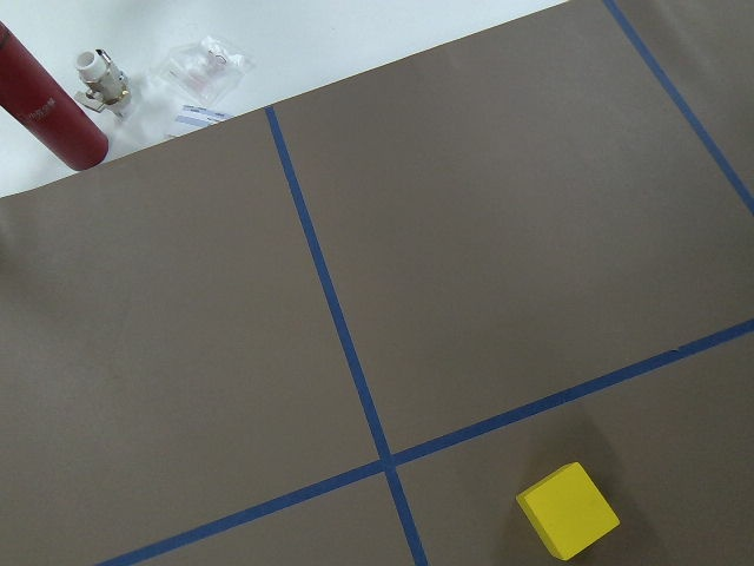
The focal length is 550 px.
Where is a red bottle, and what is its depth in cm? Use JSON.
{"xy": [32, 97], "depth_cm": 60.9}
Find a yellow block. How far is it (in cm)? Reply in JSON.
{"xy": [569, 513], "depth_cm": 39.7}
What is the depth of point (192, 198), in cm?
58.0
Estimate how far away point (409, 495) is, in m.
0.46
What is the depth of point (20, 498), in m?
0.49
